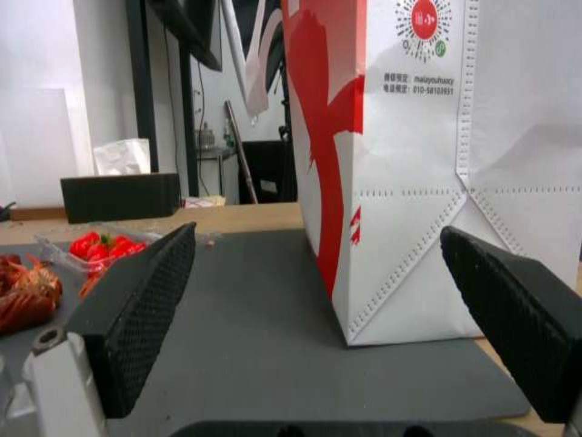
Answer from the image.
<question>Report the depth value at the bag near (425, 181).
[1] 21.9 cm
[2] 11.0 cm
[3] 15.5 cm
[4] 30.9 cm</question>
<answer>[1]</answer>
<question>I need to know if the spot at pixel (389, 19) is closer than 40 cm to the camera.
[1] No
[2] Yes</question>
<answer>[2]</answer>
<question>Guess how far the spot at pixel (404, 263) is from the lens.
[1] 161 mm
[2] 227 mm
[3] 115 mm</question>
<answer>[2]</answer>
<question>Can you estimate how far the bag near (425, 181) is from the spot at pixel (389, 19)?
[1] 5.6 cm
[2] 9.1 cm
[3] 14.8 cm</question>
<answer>[2]</answer>
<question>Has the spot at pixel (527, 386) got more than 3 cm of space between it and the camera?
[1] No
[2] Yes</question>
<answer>[2]</answer>
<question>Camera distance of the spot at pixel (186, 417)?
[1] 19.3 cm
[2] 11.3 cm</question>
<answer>[1]</answer>
